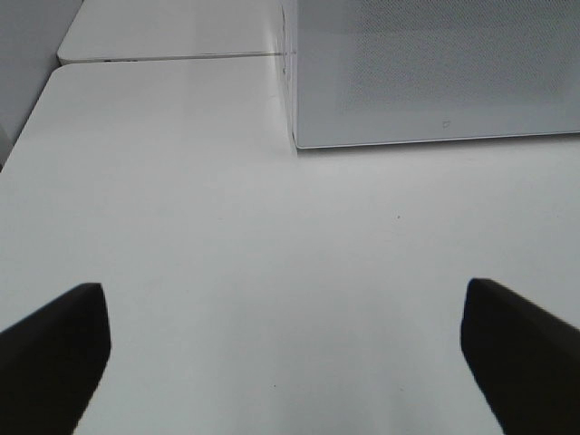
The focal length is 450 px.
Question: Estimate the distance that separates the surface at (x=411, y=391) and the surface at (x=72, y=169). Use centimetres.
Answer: The distance separating the surface at (x=411, y=391) and the surface at (x=72, y=169) is roughly 42.9cm.

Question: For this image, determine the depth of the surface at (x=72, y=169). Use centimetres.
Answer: The surface at (x=72, y=169) has a depth from the camera of 52.3cm.

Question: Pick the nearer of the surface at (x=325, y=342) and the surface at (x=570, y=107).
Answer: In this photo, of the surface at (x=325, y=342) and the surface at (x=570, y=107), the one closer to the camera is the surface at (x=325, y=342).

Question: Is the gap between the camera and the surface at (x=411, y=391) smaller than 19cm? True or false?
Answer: false

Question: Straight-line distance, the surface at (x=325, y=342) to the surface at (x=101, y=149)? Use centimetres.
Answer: Going straight from the surface at (x=325, y=342) to the surface at (x=101, y=149) covers 35.9cm.

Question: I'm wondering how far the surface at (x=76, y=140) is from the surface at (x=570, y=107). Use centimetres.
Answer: Straight-line distance, the surface at (x=570, y=107) to the surface at (x=76, y=140): 58.0cm.

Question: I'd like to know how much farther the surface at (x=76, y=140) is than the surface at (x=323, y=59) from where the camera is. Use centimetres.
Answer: The depth gap between the surface at (x=323, y=59) and the farther surface at (x=76, y=140) is 12.9cm.

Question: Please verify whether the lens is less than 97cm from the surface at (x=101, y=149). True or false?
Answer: true

